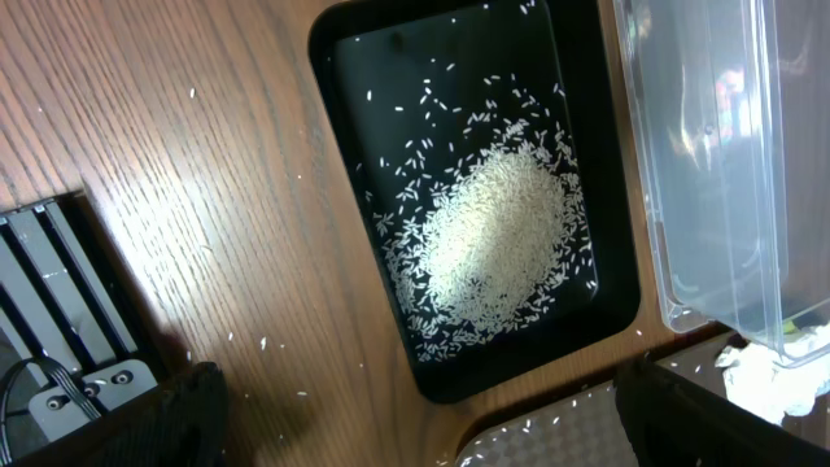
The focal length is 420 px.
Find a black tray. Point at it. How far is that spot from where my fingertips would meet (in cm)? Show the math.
Where the fingertips would meet: pixel (414, 383), depth ≈ 9.5 cm
Black tray: pixel (497, 40), depth ≈ 29.6 cm
Ahead = object depth - fingertip depth = 29.6 - 9.5 = 20.1 cm
Right of the fingertips ≈ 5.6 cm
Down from the fingertips ≈ -17.0 cm
Distance = √(ahead² + right² + down²) = √(20.1² + 5.6² + (-17.0)²) = 26.9 cm
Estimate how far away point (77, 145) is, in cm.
25.3
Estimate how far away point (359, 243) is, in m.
0.307
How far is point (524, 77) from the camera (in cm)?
30.6
